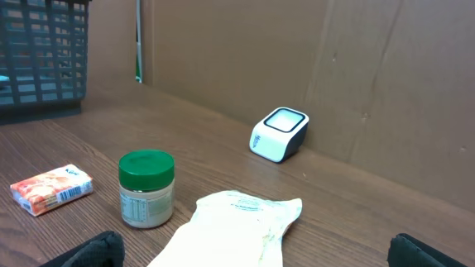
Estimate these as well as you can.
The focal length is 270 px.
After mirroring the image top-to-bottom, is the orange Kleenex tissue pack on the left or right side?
left

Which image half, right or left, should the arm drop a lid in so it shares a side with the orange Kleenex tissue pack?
left

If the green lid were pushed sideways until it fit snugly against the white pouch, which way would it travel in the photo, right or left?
right

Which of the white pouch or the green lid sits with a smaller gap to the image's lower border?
the white pouch

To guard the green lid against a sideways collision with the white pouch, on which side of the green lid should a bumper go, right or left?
right

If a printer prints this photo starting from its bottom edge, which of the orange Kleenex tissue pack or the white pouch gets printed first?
the white pouch

